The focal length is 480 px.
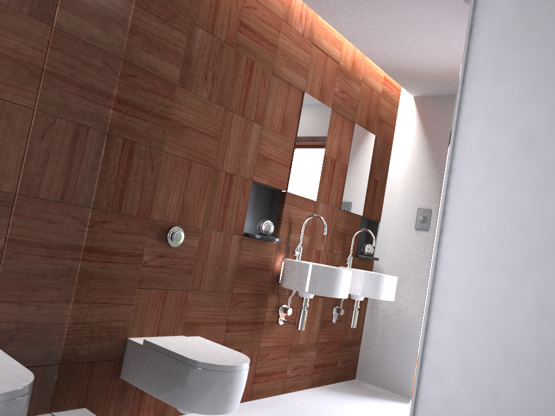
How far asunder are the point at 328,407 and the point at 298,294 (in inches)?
11.0

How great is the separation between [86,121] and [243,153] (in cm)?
81

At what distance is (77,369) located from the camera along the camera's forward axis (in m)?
1.83

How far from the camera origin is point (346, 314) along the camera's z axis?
116 cm

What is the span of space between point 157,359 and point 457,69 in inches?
48.2

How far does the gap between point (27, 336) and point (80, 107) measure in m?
0.90

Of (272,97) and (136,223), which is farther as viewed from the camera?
(136,223)

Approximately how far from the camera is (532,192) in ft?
3.18

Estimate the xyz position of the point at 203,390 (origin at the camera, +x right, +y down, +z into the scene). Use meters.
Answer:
(-0.22, 0.54, 1.41)

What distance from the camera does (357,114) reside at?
48.7 inches

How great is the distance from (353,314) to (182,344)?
24.1 inches

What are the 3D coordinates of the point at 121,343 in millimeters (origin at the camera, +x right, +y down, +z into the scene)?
(-549, 477, 1689)

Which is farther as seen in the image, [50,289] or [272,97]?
[50,289]

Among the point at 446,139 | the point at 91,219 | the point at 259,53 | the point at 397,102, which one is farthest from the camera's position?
the point at 91,219

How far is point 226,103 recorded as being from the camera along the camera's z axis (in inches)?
61.4

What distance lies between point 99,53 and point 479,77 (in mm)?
1488

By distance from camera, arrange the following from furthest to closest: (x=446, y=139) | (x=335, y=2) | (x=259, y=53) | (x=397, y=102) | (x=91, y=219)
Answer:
(x=91, y=219)
(x=259, y=53)
(x=335, y=2)
(x=397, y=102)
(x=446, y=139)

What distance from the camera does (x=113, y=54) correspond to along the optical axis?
6.49 ft

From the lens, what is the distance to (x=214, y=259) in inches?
57.9

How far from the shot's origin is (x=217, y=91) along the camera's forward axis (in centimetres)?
160

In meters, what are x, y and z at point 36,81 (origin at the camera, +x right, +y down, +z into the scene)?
(-0.88, -0.46, 1.76)

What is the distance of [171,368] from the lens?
4.95 feet

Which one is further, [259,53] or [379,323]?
[259,53]
